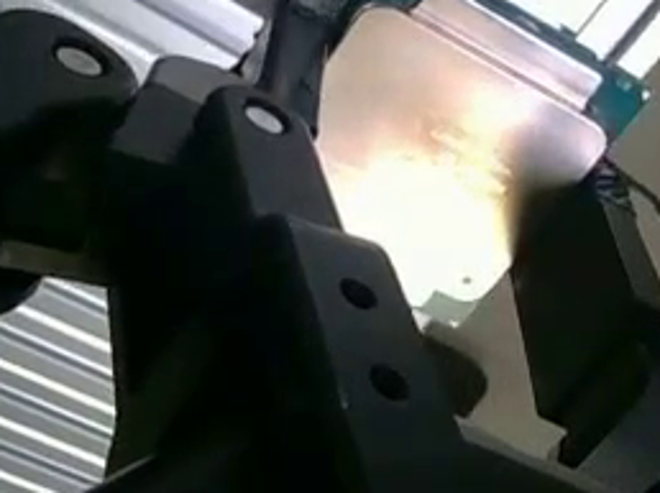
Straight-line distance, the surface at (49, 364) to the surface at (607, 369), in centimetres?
44.9
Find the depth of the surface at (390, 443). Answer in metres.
0.073
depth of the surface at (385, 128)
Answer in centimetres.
14.2
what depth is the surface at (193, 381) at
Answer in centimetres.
9.1
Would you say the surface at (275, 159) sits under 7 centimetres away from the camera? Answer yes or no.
no
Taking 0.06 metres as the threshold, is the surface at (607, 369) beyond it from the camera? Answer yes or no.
yes
